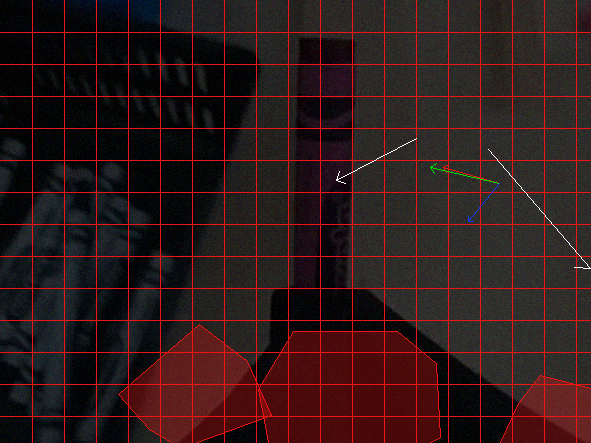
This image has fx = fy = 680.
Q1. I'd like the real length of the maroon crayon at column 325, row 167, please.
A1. The true length of the maroon crayon at column 325, row 167, not its pixel size, is 3.8 cm.

